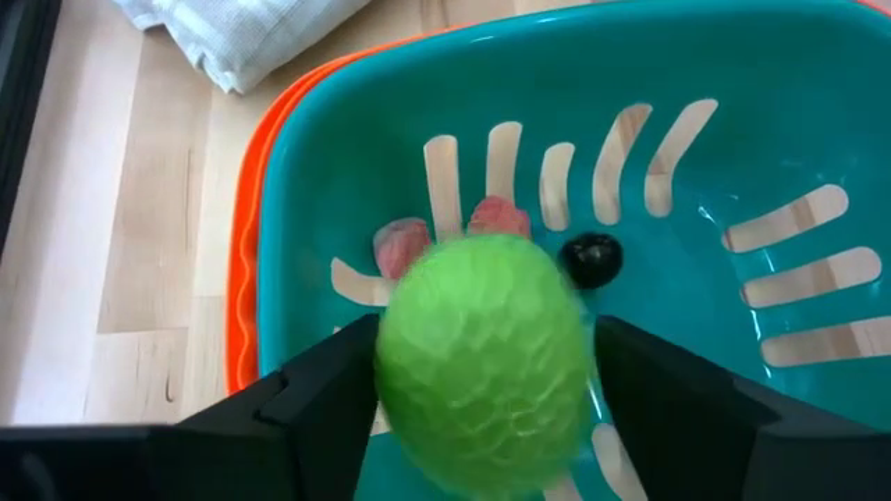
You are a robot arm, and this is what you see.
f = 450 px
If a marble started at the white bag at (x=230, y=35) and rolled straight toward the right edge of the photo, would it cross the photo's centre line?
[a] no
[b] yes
b
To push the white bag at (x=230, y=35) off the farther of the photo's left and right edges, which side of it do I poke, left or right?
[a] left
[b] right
a
